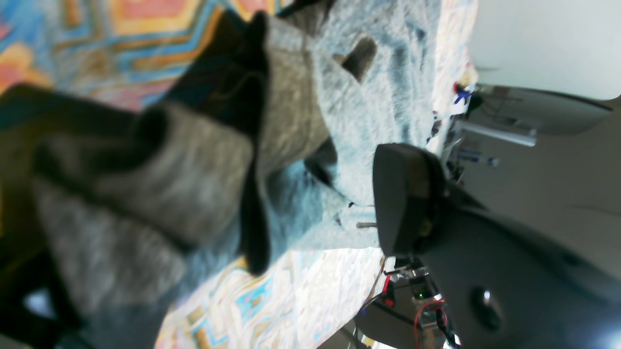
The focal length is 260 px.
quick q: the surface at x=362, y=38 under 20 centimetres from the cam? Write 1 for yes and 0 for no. 1
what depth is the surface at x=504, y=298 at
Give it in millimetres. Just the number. 60
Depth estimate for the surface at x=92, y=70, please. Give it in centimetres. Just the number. 6.5
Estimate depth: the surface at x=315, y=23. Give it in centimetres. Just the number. 11.9
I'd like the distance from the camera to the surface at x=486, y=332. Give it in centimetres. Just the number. 6.6
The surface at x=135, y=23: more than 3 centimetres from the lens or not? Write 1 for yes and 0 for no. 1
